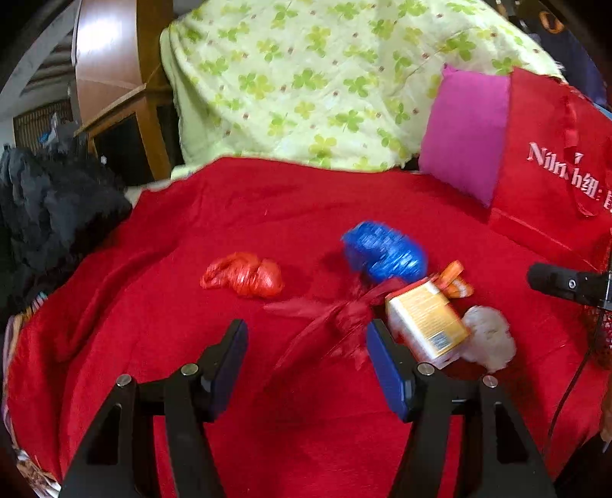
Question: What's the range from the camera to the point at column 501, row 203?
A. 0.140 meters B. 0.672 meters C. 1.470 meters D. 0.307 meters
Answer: D

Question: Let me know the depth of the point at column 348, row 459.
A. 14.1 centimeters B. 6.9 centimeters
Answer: A

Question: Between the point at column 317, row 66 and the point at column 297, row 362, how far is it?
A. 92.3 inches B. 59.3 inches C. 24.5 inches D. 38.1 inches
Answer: D

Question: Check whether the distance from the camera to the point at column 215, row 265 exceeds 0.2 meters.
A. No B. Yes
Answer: B

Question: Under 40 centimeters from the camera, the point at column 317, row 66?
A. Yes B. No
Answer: B

